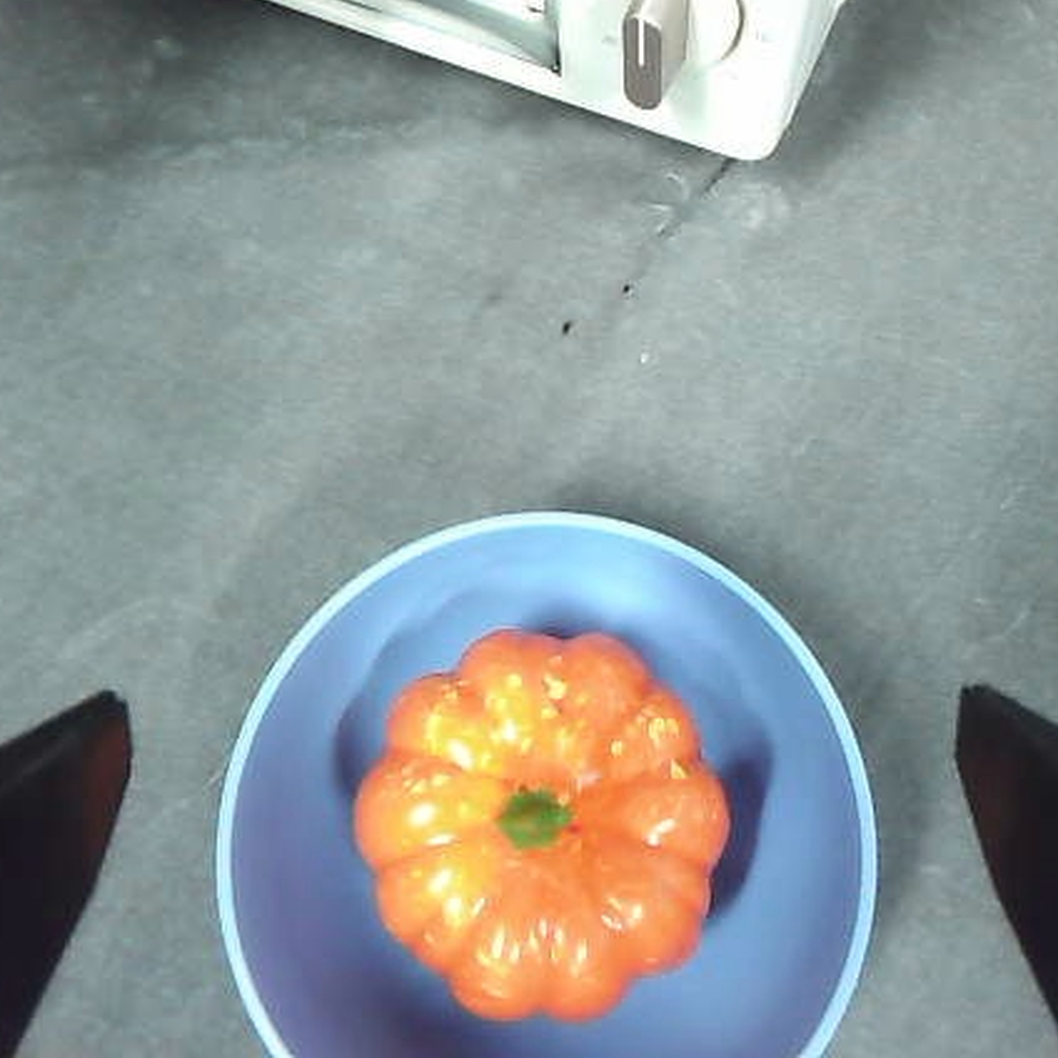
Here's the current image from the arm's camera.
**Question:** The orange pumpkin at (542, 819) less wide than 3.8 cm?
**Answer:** no

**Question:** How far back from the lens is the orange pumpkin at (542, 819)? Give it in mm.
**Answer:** 228

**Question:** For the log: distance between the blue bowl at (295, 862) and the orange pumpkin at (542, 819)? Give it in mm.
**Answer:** 65

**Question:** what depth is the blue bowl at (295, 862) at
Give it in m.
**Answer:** 0.256

